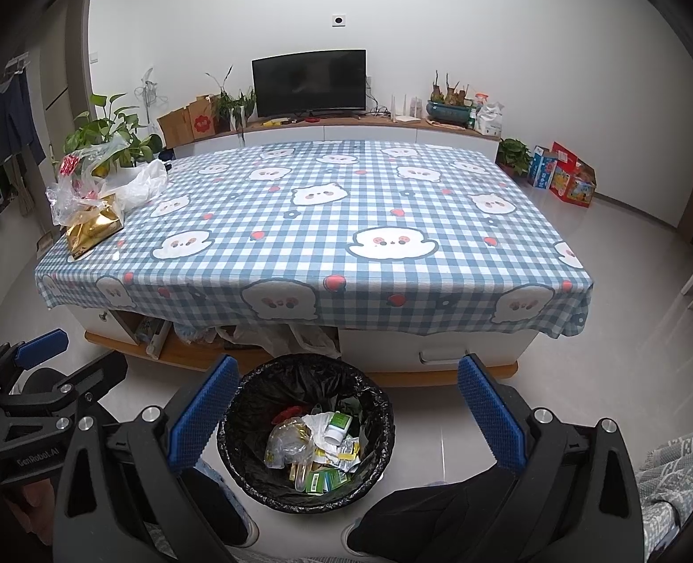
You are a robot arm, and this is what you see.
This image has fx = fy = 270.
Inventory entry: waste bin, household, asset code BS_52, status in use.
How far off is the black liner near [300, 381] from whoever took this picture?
50.3 cm
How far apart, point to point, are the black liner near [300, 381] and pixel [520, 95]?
221.4 cm
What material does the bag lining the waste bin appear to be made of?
The bag appears to be made of thin plastic.
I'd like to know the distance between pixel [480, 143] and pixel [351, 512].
193.3 cm
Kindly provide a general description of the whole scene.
The photo shows a room with a large table covered by a patterned cloth, and a lined bin containing assorted rubbish on the floor in front of it. A television and potted plants stand along the far wall, with colourful boxes on the floor to the right. The dark jaws of a gripper with blue pads are visible in the foreground.
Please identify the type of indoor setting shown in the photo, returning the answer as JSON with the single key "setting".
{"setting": "living room"}
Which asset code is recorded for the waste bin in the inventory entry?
The asset code recorded for the waste bin is BS_52.
